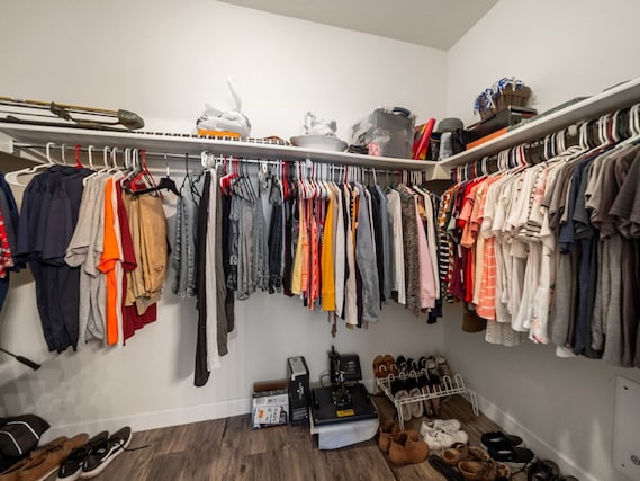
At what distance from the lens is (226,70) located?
65.4 inches

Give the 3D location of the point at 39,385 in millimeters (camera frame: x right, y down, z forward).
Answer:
(-1655, 858, 1488)

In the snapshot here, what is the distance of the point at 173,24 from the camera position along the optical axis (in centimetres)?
158

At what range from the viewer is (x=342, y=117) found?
1.86m

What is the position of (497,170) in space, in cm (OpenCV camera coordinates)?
(102, -40, 139)

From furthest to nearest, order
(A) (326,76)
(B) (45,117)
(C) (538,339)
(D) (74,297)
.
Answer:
1. (A) (326,76)
2. (B) (45,117)
3. (D) (74,297)
4. (C) (538,339)

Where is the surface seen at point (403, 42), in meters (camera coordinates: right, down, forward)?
(0.67, -1.59, 1.97)

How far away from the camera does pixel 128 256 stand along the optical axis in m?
1.17

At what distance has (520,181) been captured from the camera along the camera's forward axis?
41.0 inches

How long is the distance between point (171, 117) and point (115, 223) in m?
0.84

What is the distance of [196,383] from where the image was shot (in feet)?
3.81

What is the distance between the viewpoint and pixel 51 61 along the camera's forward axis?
1.45 metres

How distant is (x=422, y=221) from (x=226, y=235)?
1105 mm

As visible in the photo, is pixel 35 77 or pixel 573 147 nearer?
pixel 573 147

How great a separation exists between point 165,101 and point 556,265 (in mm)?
2221

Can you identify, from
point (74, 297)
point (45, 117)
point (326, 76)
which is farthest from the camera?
point (326, 76)

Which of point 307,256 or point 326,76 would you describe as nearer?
point 307,256

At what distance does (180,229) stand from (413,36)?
2.20 meters

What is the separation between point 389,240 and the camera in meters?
1.41

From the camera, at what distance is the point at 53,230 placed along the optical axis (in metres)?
1.09

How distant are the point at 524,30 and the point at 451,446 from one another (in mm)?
2504

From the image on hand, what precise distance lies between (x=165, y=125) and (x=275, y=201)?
930 millimetres
